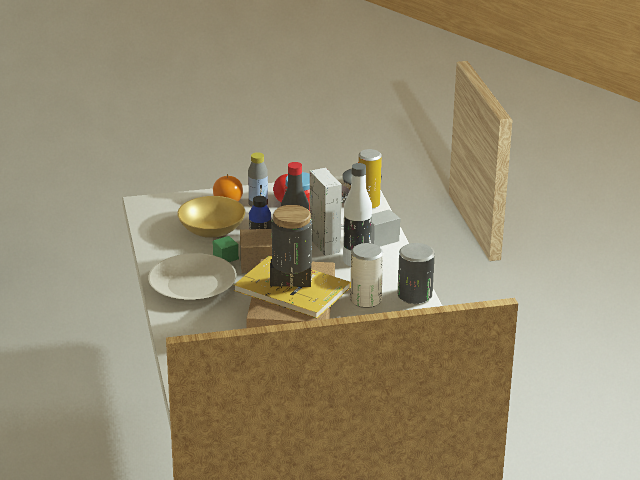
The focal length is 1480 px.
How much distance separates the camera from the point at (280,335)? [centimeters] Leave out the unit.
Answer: 255
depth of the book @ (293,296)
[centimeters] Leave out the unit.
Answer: 299
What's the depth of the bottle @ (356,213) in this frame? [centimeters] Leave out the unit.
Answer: 315
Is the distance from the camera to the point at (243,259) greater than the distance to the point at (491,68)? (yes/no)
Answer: no
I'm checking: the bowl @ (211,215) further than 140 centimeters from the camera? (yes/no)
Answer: yes
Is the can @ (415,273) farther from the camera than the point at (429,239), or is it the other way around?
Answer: point at (429,239)
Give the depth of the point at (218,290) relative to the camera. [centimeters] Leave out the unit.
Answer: 311
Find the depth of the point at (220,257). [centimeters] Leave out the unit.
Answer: 322
